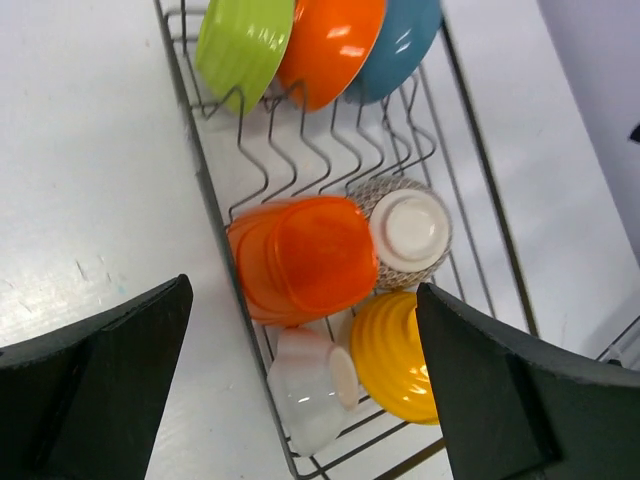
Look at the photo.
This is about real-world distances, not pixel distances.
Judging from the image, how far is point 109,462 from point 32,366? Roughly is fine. 40 millimeters.
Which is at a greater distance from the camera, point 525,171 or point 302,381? Point 525,171.
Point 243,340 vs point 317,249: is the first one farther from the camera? Yes.
